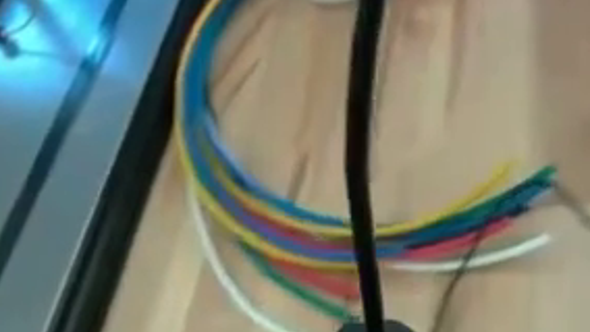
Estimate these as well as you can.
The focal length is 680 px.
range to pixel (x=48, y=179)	189 cm
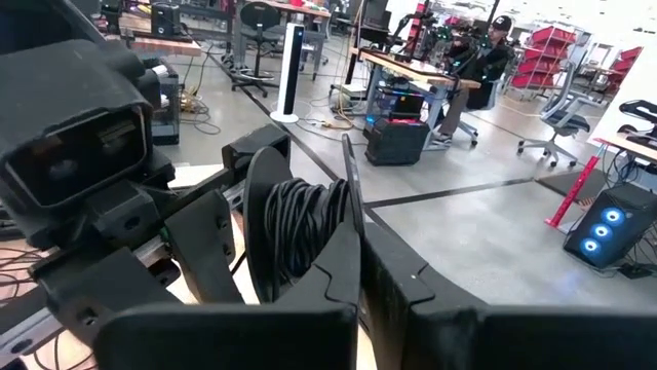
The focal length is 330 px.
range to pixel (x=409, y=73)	298 cm
